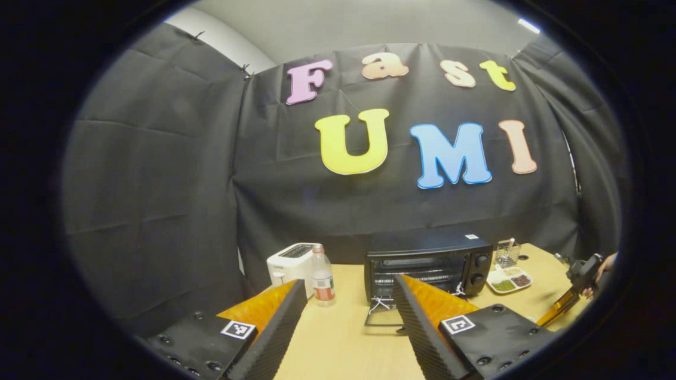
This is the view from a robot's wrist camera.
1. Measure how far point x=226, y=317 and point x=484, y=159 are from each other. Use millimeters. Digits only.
988
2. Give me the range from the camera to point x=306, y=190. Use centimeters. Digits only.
88.9
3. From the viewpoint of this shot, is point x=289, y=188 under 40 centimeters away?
no
